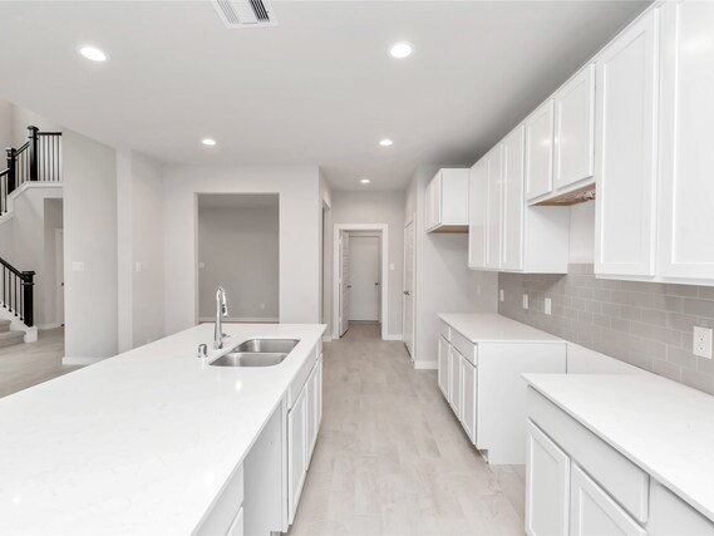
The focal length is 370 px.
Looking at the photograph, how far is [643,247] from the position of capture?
143 centimetres

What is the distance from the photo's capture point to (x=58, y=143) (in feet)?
24.1

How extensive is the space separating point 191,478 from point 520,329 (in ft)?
8.86

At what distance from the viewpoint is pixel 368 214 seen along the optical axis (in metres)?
6.55

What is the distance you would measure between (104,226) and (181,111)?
7.61ft

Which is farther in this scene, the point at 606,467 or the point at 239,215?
the point at 239,215

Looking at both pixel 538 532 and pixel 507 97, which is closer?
pixel 538 532

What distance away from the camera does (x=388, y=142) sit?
387 centimetres

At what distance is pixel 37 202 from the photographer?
7.00 metres

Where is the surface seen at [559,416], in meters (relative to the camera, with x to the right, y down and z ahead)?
(0.80, 0.58, 1.49)

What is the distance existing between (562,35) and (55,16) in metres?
2.72

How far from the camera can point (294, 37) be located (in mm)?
2102

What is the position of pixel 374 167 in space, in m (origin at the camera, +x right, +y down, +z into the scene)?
(0.23, -1.31, 4.89)

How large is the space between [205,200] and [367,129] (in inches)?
202

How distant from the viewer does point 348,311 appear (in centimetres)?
782

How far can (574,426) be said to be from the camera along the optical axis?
1.39 metres

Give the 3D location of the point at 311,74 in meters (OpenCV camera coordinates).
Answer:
(-0.30, -1.30, 2.51)

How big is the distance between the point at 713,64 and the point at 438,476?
2.41 meters

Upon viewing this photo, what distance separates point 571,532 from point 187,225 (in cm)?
483

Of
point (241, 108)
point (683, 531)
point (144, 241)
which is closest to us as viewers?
point (683, 531)

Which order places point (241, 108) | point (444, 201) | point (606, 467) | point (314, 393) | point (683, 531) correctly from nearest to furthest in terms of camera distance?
point (683, 531)
point (606, 467)
point (314, 393)
point (241, 108)
point (444, 201)

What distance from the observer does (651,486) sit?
1038 millimetres

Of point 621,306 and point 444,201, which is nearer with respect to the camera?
point 621,306
